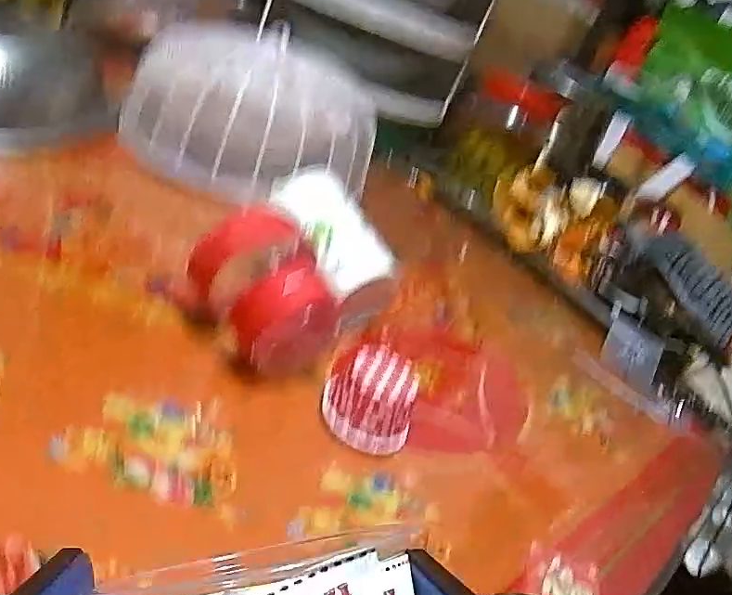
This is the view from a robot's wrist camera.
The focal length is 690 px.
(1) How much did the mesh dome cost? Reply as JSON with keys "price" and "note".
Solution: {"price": null, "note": "can't tell the cost from a photo"}
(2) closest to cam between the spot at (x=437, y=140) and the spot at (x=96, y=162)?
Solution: The spot at (x=96, y=162).
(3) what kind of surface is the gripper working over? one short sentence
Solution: It's an orange tabletop or covering with a colourful printed pattern.
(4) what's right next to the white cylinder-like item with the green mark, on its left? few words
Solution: a shiny red rounded object
